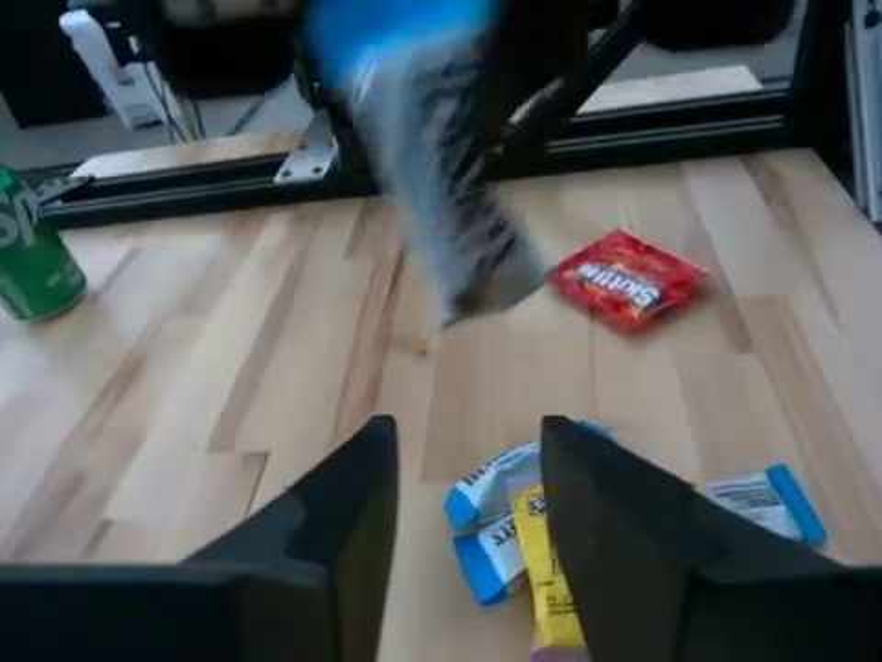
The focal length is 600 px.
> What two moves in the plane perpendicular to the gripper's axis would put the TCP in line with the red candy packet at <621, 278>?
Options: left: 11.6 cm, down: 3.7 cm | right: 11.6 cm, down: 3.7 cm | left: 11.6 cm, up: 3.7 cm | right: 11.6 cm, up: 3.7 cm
right: 11.6 cm, down: 3.7 cm
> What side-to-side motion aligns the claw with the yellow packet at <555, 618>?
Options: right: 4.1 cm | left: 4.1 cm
right: 4.1 cm
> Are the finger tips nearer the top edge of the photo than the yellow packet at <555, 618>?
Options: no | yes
yes
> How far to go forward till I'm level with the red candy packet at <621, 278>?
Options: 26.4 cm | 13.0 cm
26.4 cm
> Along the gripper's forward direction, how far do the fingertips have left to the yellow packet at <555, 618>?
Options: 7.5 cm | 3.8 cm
7.5 cm
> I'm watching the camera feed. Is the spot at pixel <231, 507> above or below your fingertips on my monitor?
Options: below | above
below
